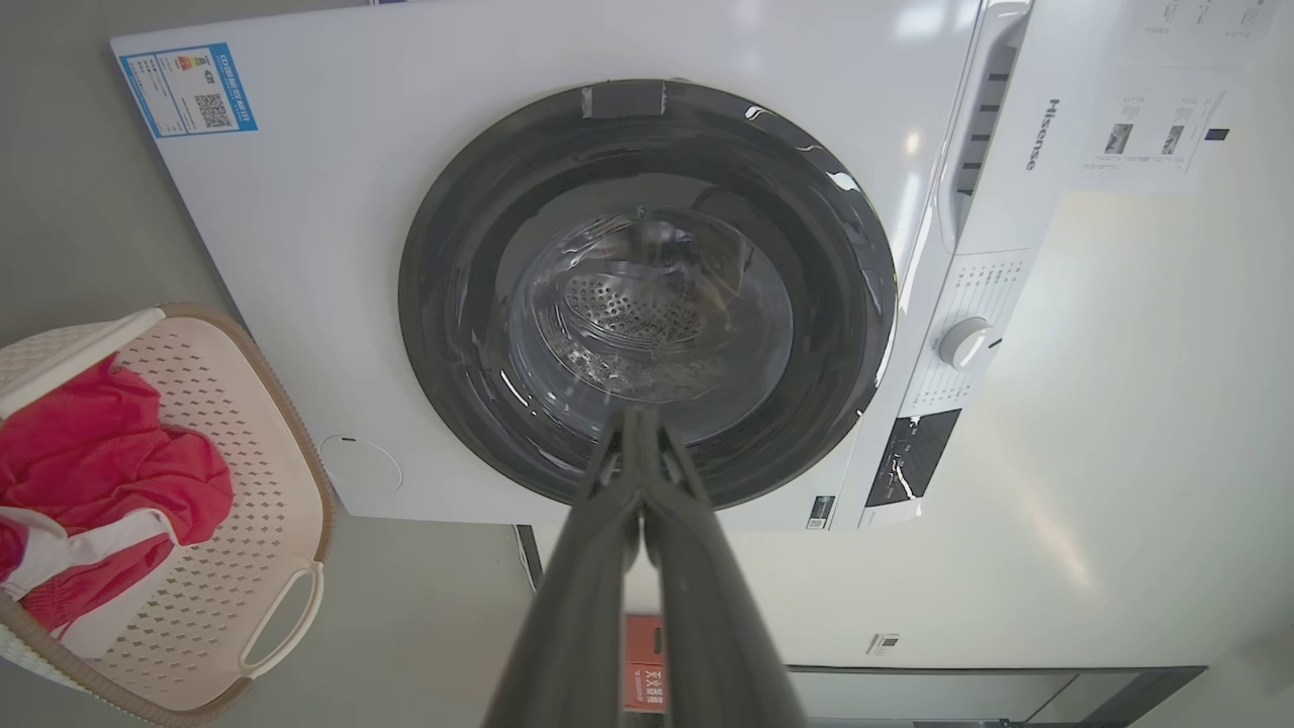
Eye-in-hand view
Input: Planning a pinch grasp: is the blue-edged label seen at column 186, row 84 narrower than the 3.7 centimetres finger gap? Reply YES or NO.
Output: NO
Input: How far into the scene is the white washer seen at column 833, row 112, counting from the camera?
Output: 43.0 centimetres
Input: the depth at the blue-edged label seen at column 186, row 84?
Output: 43.5 centimetres
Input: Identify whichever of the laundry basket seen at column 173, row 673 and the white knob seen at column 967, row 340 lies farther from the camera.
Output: The white knob
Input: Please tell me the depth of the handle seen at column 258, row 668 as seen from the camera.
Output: 42.8 centimetres
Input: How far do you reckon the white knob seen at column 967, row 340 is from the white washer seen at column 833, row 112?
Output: 30.0 centimetres
